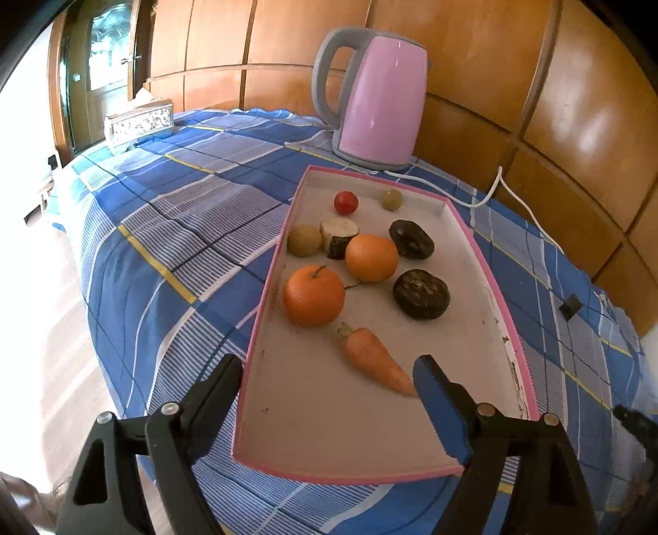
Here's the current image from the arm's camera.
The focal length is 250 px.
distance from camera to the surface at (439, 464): 4.6 inches.
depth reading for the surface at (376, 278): 7.5 inches.
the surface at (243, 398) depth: 4.1 inches.
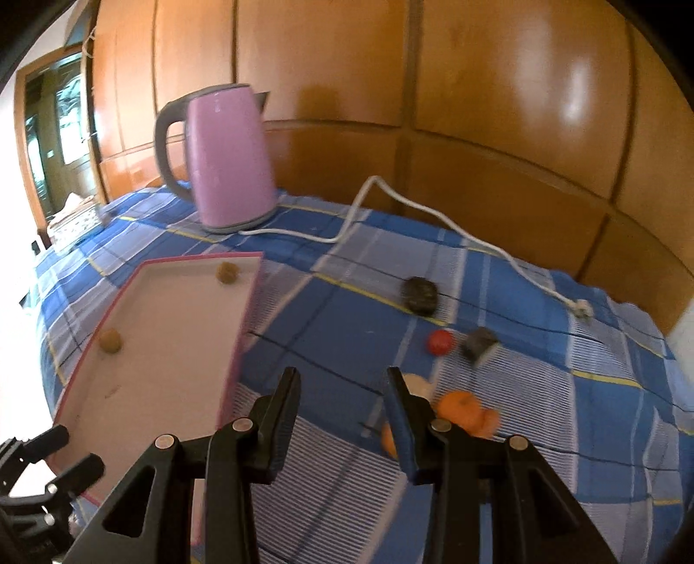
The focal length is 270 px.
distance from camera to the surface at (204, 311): 10.6 inches.
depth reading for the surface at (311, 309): 11.1 inches.
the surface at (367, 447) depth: 7.1 inches.
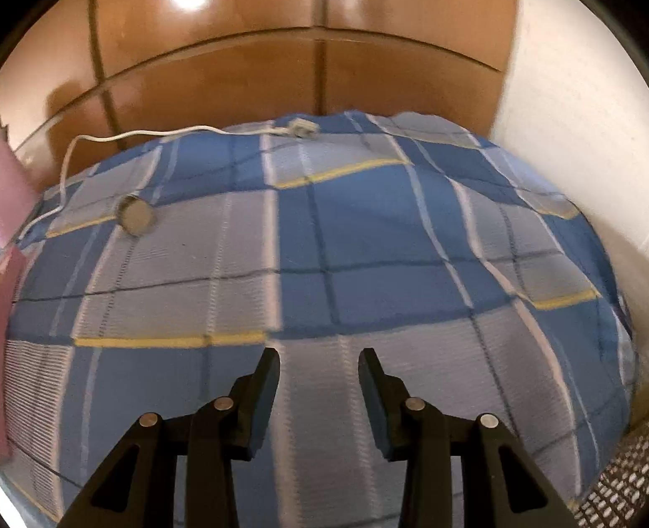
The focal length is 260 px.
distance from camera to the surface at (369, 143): 12.6 inches.
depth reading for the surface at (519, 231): 7.2 inches.
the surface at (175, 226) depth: 8.1 inches.
